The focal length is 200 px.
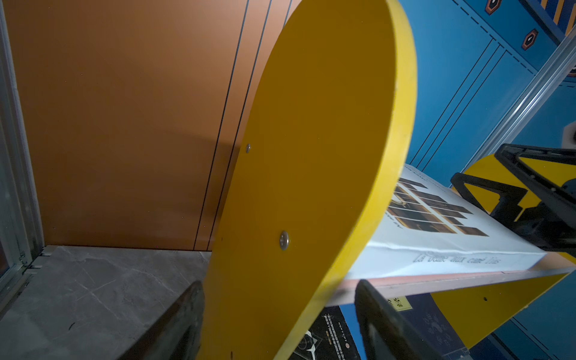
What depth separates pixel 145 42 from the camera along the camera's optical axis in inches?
13.55

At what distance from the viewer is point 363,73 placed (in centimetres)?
8.7

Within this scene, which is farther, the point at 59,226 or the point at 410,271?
the point at 59,226

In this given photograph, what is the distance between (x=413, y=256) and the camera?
12.0cm

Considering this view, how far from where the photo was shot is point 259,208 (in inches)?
6.78

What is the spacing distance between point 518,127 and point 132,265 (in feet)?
3.85

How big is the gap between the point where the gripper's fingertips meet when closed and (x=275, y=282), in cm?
3.7

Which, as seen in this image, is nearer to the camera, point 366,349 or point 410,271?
point 366,349

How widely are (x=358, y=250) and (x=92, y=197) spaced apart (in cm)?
57.0

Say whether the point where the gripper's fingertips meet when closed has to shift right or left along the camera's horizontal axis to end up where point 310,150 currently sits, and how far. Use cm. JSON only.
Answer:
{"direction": "right", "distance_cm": 1.7}

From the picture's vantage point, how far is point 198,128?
43.5 cm

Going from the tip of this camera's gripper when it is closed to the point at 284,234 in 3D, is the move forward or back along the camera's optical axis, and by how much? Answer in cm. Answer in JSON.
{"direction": "forward", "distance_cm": 3.2}

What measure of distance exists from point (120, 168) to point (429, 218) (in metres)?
0.54

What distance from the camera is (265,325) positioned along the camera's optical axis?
0.13 m

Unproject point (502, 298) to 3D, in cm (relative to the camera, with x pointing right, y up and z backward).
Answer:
(41.2, -21.1, -37.4)

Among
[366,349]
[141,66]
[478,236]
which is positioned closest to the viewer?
[366,349]

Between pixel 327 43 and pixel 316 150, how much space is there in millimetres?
58

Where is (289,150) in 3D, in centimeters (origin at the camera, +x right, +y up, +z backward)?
(0.6, 1.6, -13.6)

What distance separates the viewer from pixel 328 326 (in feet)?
1.09

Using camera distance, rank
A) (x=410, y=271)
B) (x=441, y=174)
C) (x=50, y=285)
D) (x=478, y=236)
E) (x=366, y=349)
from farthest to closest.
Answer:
(x=441, y=174), (x=50, y=285), (x=478, y=236), (x=410, y=271), (x=366, y=349)

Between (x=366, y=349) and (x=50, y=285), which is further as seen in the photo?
(x=50, y=285)

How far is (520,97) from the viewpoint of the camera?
0.63 metres

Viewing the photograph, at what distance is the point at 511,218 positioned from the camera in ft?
0.82

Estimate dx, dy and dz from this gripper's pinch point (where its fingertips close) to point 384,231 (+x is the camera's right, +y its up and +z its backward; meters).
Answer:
(0.061, 0.021, -0.023)

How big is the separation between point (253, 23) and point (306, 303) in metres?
0.43

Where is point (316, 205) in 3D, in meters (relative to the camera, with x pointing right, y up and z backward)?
(0.018, -0.014, -0.103)

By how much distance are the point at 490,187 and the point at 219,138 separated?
0.47 metres
